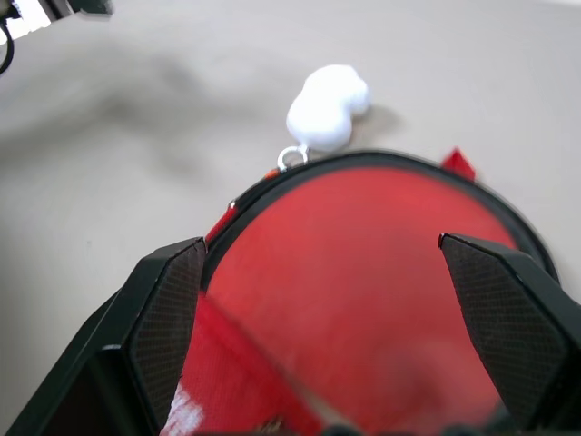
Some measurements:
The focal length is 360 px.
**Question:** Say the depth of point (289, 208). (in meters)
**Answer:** I'd say 0.216 m.

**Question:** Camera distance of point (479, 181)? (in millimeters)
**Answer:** Maybe 228 mm.

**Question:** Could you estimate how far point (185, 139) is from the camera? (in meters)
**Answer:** Around 0.305 m.

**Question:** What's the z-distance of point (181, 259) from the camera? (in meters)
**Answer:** Roughly 0.083 m from the viewpoint.

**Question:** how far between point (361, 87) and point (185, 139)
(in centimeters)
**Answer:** Around 15.0 cm, point to point.

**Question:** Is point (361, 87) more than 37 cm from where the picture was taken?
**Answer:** Nope

